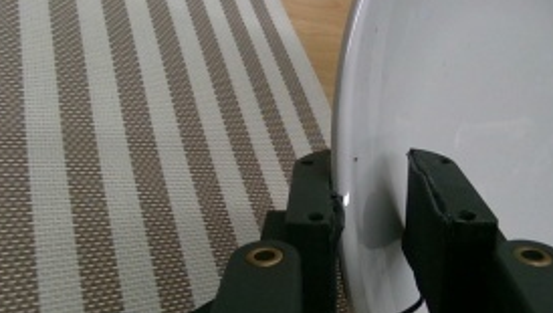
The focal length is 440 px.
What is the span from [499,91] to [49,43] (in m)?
0.187

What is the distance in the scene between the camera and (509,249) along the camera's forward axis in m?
0.067

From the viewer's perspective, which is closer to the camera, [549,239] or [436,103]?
[436,103]

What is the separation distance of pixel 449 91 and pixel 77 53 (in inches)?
6.20

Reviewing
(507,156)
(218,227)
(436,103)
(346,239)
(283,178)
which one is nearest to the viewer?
(346,239)

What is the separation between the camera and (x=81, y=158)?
0.174 meters

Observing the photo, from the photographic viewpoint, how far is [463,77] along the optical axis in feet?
0.493

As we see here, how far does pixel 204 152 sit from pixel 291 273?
0.457 ft

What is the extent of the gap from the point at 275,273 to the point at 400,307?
1.64 inches

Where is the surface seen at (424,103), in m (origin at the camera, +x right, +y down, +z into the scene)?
(0.046, -0.016, 0.131)

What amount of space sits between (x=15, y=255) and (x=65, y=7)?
0.123 metres

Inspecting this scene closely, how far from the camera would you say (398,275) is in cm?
9.7

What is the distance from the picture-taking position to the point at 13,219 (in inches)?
5.97

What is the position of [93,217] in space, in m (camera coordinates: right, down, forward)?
(-0.063, 0.021, 0.163)

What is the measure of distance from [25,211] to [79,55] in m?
0.078

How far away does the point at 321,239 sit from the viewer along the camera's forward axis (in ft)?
0.248

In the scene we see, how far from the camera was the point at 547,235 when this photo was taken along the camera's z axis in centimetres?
16.4

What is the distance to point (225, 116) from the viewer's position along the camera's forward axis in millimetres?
219

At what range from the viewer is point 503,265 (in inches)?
2.51

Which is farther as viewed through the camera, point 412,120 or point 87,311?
point 87,311

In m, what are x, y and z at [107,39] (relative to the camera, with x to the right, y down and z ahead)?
(-0.077, -0.054, 0.216)

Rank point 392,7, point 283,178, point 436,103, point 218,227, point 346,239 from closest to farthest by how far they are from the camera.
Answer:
point 346,239, point 392,7, point 436,103, point 218,227, point 283,178

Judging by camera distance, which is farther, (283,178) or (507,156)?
(283,178)
